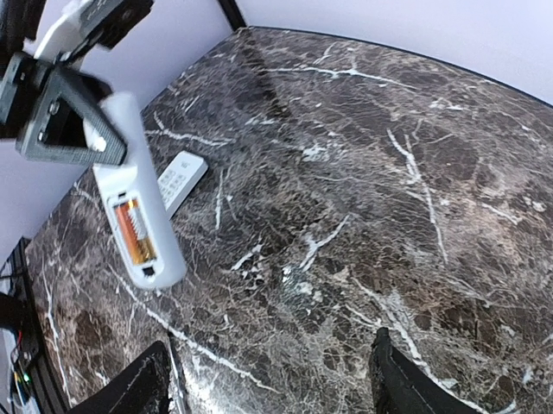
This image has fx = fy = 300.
I need to know: is the spot at (254, 29) nearer the camera than the spot at (140, 294) is? -> no
how far is the spot at (117, 59) from the spot at (254, 29) in real life
(Unit: m) -> 0.304 m
Which has the larger depth value, the spot at (179, 128) or the spot at (422, 159)? -> the spot at (179, 128)
